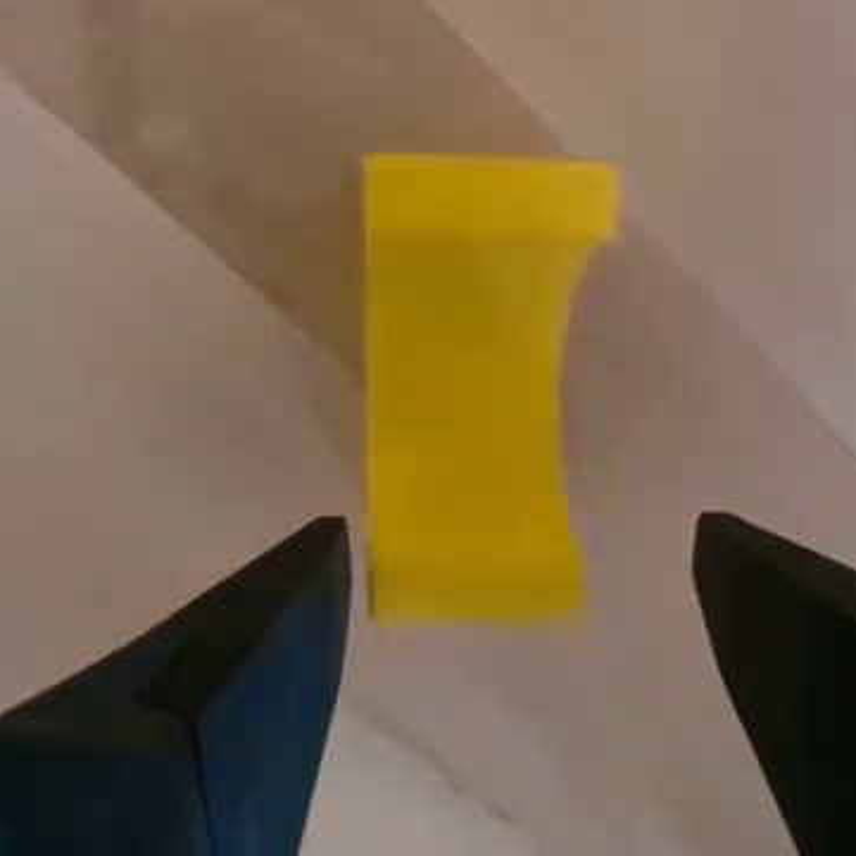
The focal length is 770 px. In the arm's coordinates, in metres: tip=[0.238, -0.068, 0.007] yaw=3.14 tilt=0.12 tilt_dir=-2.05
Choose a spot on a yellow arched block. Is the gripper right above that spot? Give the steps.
Yellow arched block: pixel (467, 379)
Spot straight below the gripper: (525, 554)
Error right in the picture ≈ -0.008 m
Error up in the picture ≈ 0.025 m
Picture right, in the arm's axes = (cos(yaw), sin(yaw)) = (cos(3.14), sin(3.14)) = (-1.000, 0.002)
Picture up, in the arm's axes = (-sin(yaw), cos(yaw)) = (-0.002, -1.000)
Move = error right · picture right + error up · picture up = -0.008 · (-1.000, 0.002) + 0.025 · (-0.002, -1.000) = (0.008, -0.025) m
New position = tip + move = (0.238, -0.068) + (0.008, -0.025) = (0.246, -0.093) m
Distance to move = √(0.008² + (-0.025)²) = 0.026 m
Lined up (within 0.02 m)? 0.026 ≥ 0.02, so no
